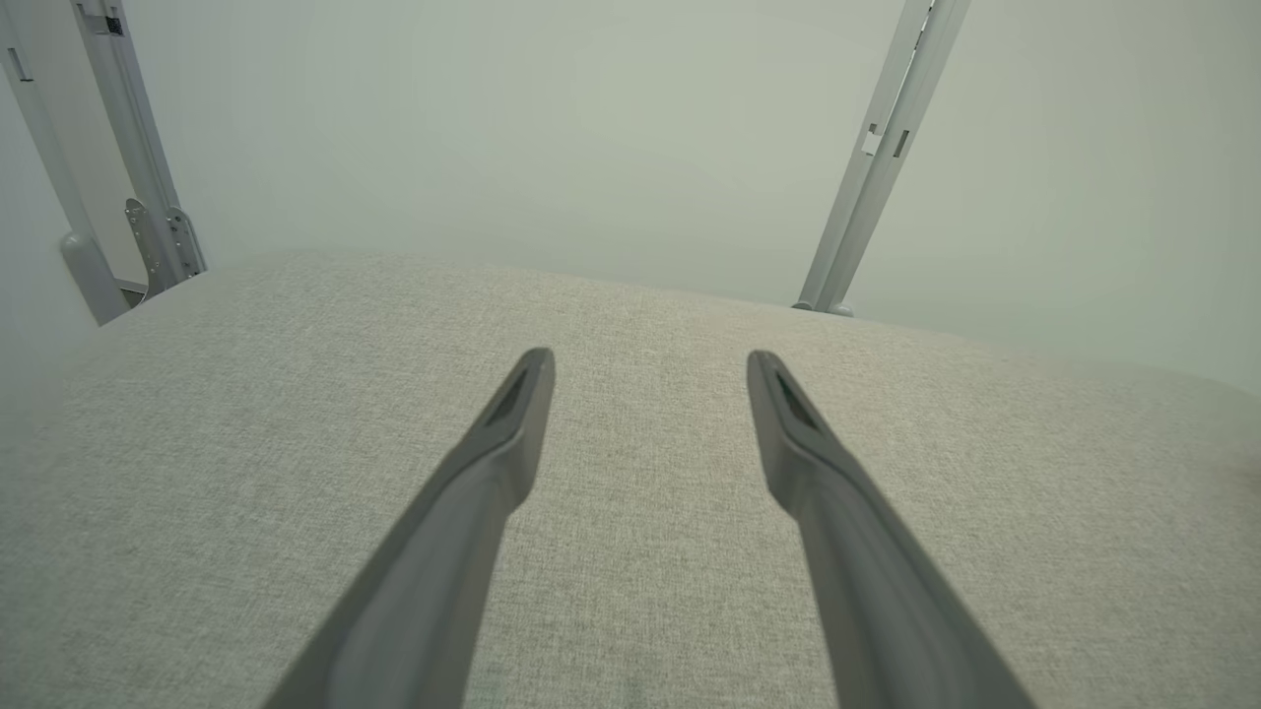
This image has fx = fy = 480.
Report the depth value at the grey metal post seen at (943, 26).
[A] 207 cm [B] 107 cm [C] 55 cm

C

